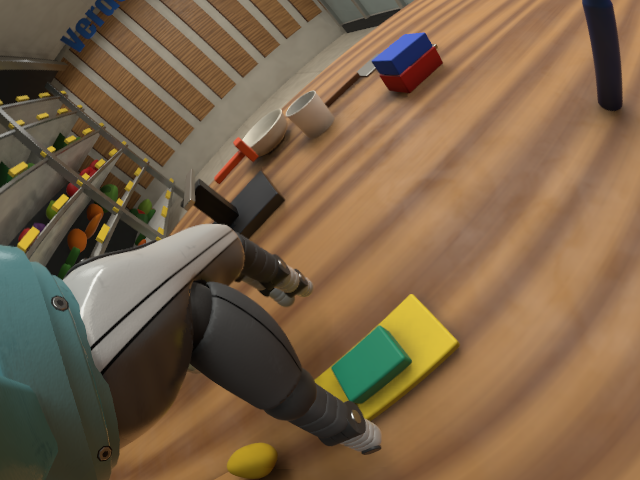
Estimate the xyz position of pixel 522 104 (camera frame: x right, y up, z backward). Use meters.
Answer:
(0.196, 0.131, -0.215)

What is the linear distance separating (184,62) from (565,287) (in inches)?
191.07

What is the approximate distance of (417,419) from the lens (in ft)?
0.482

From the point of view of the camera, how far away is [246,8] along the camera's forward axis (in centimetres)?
343.1

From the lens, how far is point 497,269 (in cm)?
16.6

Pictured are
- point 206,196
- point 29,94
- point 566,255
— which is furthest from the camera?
point 29,94

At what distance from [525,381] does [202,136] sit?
192.35 inches

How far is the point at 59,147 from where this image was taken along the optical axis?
8.257ft

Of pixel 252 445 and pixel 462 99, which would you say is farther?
pixel 462 99

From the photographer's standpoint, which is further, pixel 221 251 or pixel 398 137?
pixel 398 137

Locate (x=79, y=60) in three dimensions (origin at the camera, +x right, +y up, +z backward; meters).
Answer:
(-3.626, 2.706, -2.750)

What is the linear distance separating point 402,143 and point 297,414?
0.284 meters

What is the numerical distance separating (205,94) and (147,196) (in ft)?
6.335

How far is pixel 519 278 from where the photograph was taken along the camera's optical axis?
0.153 meters

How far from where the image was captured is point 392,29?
0.554 metres

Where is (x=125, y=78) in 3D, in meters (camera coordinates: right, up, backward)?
(-2.918, 2.423, -3.244)

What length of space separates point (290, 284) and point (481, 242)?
13.4 cm

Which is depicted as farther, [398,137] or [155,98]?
[155,98]

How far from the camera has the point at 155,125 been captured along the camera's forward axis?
3.824 metres

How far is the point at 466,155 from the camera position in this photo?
0.763 feet

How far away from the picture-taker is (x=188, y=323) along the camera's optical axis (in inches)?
2.73

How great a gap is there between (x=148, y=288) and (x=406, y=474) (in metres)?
0.171

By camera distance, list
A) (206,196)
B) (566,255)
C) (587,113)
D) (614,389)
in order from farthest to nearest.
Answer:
1. (206,196)
2. (587,113)
3. (566,255)
4. (614,389)
